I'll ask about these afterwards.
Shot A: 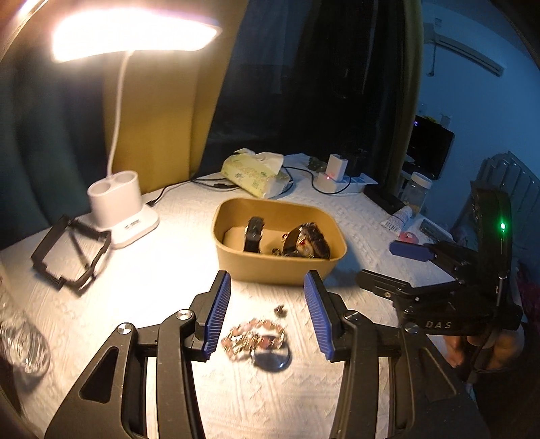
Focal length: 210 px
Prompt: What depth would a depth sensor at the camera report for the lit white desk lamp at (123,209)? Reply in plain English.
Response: The distance between the camera and the lit white desk lamp at (123,209) comes out to 264 mm.

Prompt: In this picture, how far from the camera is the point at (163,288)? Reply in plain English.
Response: The point at (163,288) is at a depth of 210 mm.

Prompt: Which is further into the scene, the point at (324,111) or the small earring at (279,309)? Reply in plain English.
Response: Depth comparison of the point at (324,111) and the small earring at (279,309): the farther is the point at (324,111).

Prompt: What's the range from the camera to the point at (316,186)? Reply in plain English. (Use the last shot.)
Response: The depth of the point at (316,186) is 506 mm.

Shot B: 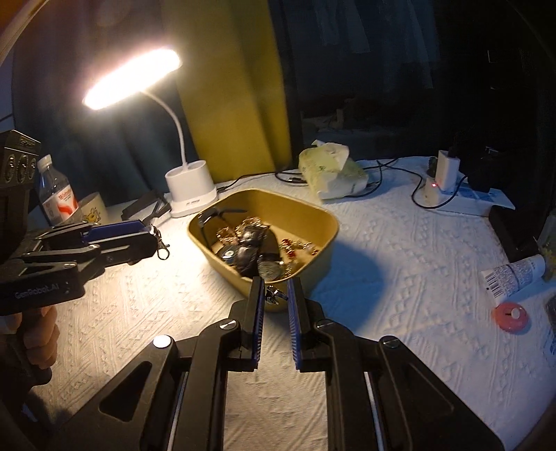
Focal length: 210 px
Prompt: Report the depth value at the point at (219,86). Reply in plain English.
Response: By my estimate, the point at (219,86) is 327 mm from the camera.

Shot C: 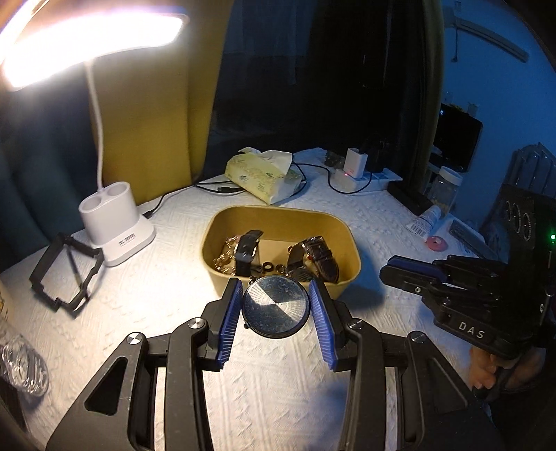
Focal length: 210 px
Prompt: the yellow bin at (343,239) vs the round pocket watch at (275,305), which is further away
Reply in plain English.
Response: Measured from the camera, the farther of the yellow bin at (343,239) and the round pocket watch at (275,305) is the yellow bin.

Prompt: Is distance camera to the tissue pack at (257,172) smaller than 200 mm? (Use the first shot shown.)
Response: no

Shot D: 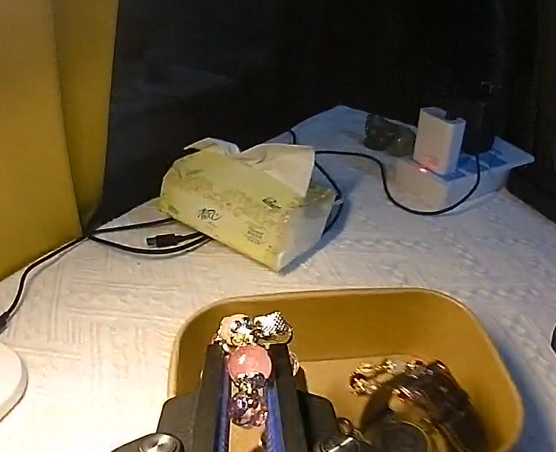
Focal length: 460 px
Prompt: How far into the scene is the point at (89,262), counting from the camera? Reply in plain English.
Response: The estimated depth of the point at (89,262) from the camera is 347 mm.

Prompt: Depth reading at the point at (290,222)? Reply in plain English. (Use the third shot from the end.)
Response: The point at (290,222) sits 266 mm from the camera.

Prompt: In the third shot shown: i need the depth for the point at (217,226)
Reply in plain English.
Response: The range from the camera to the point at (217,226) is 251 mm.

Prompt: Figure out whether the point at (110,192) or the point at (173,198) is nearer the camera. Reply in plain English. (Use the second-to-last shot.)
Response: Comparing the point at (173,198) and the point at (110,192), the smaller distance from the camera belongs to the point at (110,192).

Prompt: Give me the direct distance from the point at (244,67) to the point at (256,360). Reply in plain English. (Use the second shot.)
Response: Taking depth into account, the point at (244,67) and the point at (256,360) are 412 mm apart.

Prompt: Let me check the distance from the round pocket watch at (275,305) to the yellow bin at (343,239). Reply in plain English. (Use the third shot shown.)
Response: distance from the round pocket watch at (275,305) to the yellow bin at (343,239) is roughly 166 mm

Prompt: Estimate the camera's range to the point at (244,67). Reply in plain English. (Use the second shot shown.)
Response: The distance between the lens and the point at (244,67) is 298 mm.

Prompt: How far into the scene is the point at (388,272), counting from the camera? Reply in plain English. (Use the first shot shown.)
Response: By my estimate, the point at (388,272) is 292 mm from the camera.

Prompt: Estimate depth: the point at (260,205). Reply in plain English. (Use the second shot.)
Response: The distance between the lens and the point at (260,205) is 295 mm.

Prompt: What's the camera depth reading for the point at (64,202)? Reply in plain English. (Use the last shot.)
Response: The photo places the point at (64,202) at a depth of 339 mm.

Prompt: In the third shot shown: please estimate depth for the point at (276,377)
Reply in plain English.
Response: The distance between the camera and the point at (276,377) comes out to 158 mm.

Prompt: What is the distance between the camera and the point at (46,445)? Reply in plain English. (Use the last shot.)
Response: In camera coordinates, the point at (46,445) has a depth of 207 mm.

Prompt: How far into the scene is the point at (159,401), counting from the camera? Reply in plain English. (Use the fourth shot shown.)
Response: The point at (159,401) appears at a camera distance of 244 mm.

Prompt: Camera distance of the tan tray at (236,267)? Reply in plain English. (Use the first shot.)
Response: The distance between the camera and the tan tray at (236,267) comes out to 226 mm.

